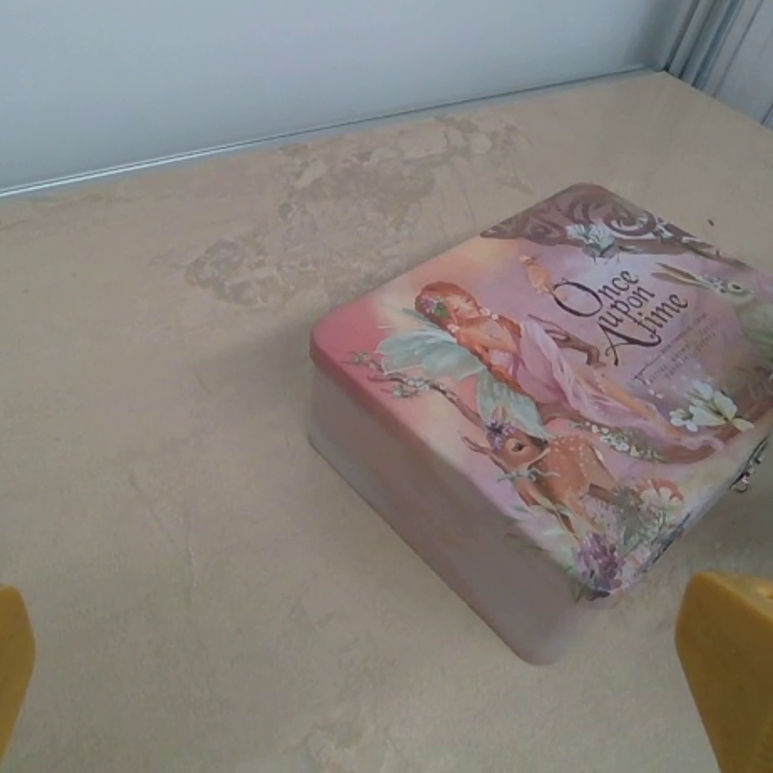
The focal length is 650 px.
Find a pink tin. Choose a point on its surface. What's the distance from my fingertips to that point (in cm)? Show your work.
Where the fingertips would meet: pixel (346, 605), depth ~ 9.4 cm
Pink tin: pixel (546, 397), depth ~ 29.9 cm
Ahead = object depth - fingertip depth = 29.9 - 9.4 = 20.5 cm
Right of the fingertips ~ 9.3 cm
Down from the fingertips ~ -2.0 cm
Distance = sqrt(ahead**2 + right**2 + down**2) = sqrt(20.5**2 + 9.3**2 + (-2.0)**2) = 22.6 cm
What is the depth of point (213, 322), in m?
0.44
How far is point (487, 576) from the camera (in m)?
0.29
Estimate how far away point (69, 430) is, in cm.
36.8
